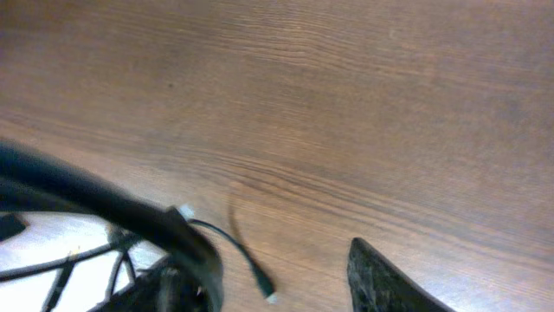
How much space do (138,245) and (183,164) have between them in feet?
0.41

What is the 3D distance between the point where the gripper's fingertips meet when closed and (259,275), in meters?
0.27

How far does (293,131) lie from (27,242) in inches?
16.65

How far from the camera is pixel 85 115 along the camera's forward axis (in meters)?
0.41

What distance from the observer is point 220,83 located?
369 mm

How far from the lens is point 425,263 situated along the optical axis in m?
0.30

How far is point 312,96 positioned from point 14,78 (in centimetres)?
47.1

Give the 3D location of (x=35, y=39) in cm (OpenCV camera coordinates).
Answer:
(-37.7, -18.1, 43.9)

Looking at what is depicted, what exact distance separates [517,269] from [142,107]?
1.574 ft

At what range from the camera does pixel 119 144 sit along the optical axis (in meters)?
0.39

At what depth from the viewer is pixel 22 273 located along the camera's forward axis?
40.7cm

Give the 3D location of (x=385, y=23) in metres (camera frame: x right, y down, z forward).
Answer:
(0.132, -0.156, 0.333)

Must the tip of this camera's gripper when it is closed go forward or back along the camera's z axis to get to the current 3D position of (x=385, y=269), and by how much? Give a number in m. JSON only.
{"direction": "back", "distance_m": 0.023}

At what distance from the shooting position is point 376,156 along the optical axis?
0.32 metres

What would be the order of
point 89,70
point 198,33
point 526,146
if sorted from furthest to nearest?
point 89,70, point 198,33, point 526,146

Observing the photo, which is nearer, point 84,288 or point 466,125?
point 466,125

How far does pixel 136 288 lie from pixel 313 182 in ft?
0.92

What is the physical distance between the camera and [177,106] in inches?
14.89

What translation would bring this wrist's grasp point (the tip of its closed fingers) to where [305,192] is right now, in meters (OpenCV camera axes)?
(0.036, 0.010, 0.240)

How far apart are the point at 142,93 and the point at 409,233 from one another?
15.12 inches

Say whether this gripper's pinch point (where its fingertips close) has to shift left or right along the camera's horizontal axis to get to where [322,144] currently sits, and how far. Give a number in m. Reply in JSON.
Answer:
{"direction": "right", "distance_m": 0.057}

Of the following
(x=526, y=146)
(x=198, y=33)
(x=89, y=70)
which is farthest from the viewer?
(x=89, y=70)

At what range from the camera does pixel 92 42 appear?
41.6 centimetres

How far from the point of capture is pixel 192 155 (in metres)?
0.37

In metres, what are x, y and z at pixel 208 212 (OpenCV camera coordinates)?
(-0.085, 0.074, 0.357)

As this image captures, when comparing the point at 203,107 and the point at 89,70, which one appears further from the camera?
the point at 89,70

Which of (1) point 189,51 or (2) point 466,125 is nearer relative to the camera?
(2) point 466,125
